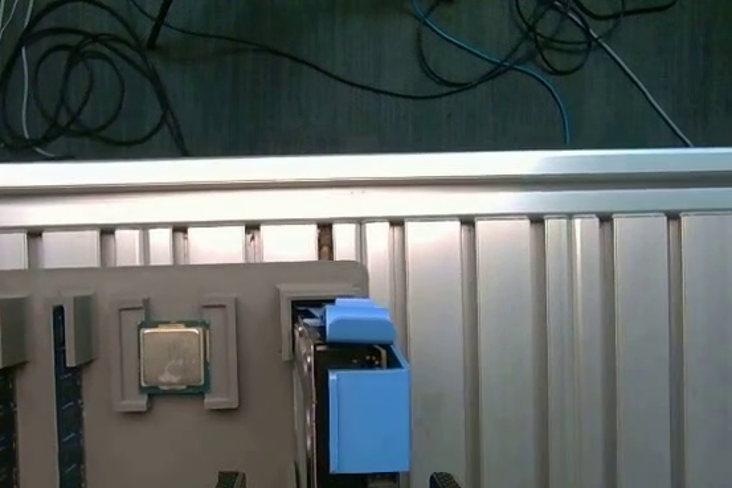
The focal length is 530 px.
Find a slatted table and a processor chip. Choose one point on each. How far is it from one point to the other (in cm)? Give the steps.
Slatted table: at (575, 361), depth ≈ 29.7 cm
Processor chip: at (172, 357), depth ≈ 26.8 cm
Offset in the image plane ≈ 22.2 cm
Depth offset = 29.7 − 26.8 = 2.9 cm
Total distance = √(offset in the image plane² + depth offset²) = √(22.2² + 2.9²) = 22.4 cm
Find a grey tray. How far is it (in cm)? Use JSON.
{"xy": [257, 427], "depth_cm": 28.1}
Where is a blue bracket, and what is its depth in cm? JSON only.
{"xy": [368, 413], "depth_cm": 13.1}
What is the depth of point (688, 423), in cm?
29.8
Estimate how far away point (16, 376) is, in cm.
27.7
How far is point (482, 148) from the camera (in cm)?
115.1
